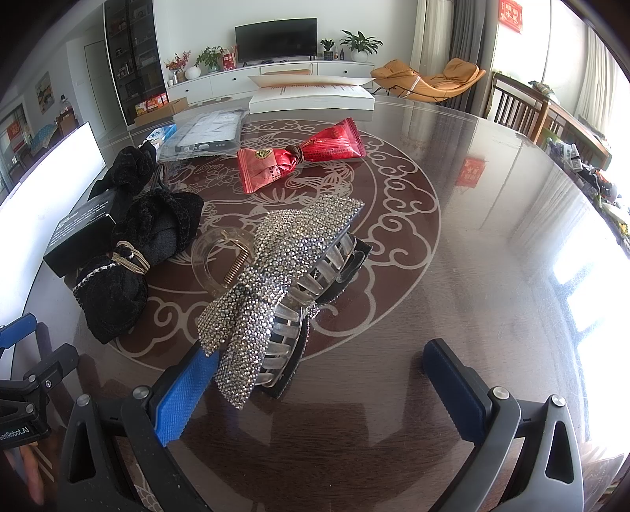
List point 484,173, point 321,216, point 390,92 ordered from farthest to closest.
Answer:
1. point 390,92
2. point 484,173
3. point 321,216

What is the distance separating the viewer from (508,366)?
0.104 meters

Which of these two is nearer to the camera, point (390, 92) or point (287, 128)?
point (287, 128)

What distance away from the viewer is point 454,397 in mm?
75

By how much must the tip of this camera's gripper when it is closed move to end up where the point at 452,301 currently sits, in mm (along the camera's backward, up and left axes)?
(-3, 18, -80)

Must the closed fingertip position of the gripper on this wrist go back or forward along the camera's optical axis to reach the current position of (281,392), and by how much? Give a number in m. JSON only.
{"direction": "back", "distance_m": 0.028}

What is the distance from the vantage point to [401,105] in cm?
38.0

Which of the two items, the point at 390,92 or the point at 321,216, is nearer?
the point at 321,216

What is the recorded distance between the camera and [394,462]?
0.082 metres

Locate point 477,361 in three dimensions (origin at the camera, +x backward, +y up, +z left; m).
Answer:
(-0.108, -0.051, -0.089)

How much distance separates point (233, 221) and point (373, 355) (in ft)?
0.441

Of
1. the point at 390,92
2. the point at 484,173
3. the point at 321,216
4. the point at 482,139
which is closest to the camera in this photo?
the point at 321,216

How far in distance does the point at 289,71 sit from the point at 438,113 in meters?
2.366

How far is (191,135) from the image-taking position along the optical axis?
234 millimetres

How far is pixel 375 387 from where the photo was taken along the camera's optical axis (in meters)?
0.105

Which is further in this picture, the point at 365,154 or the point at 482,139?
the point at 482,139

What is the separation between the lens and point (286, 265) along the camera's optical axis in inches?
3.26

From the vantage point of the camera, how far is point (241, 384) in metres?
0.076

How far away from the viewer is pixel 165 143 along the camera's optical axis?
0.216 m

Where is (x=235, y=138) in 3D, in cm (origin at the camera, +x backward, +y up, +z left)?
(-22.8, 14.6, 9.3)

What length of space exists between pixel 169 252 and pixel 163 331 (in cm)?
5.0

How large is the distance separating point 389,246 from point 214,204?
0.472ft

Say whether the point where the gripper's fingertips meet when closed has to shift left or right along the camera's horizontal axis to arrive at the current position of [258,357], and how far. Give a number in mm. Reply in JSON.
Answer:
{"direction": "left", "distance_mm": 22}

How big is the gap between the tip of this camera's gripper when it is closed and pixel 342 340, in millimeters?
14

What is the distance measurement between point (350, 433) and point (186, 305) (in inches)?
4.54

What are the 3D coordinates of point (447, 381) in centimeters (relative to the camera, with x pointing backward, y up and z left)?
(-8.3, -4.6, -5.3)

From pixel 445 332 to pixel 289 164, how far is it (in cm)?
17.1
